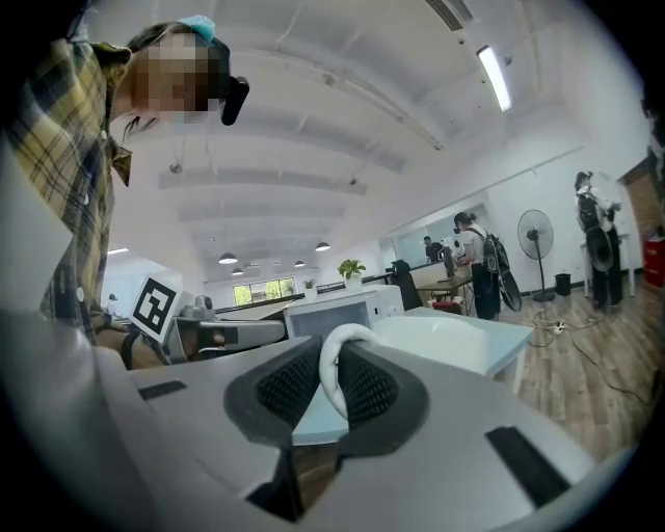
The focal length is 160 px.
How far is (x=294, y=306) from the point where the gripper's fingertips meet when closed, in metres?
0.473

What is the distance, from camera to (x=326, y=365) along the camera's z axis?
0.310 ft

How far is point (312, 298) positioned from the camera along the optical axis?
2.029 ft

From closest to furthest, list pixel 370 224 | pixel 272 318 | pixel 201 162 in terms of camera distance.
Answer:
pixel 272 318 < pixel 201 162 < pixel 370 224

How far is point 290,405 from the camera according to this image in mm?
65

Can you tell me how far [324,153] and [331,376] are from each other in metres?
3.573

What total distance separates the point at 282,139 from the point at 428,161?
323.0 centimetres

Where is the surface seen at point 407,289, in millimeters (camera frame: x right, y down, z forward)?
(863, 313, 1691)

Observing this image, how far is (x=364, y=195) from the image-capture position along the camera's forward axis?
4648 millimetres

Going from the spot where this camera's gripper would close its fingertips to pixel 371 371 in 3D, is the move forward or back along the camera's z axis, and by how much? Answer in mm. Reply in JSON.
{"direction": "back", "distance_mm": 36}

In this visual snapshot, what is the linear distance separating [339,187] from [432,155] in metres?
2.493

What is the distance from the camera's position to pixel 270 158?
2.657 metres

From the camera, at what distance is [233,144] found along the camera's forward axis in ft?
6.737

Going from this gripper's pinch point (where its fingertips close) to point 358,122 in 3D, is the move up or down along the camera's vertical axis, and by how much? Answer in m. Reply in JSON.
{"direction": "up", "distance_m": 2.469}

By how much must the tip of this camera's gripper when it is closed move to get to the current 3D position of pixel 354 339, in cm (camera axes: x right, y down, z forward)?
(2.2, -0.1, -0.7)

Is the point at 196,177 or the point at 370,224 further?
the point at 370,224

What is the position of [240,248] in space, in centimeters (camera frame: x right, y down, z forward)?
(-334.2, -48.7, 514.9)

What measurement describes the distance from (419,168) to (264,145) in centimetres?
347.0

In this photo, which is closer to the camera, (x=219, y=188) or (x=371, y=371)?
(x=371, y=371)

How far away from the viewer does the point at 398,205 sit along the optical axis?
12.614 feet

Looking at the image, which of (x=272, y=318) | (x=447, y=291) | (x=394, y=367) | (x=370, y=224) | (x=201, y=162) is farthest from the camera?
(x=370, y=224)

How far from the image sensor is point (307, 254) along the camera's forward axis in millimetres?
6125

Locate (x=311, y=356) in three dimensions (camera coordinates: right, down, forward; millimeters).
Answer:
(-14, 61, 91)

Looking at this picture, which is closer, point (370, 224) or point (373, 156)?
point (373, 156)

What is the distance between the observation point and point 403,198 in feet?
12.149

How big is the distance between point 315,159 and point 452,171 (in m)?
2.995

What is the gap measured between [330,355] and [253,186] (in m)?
4.110
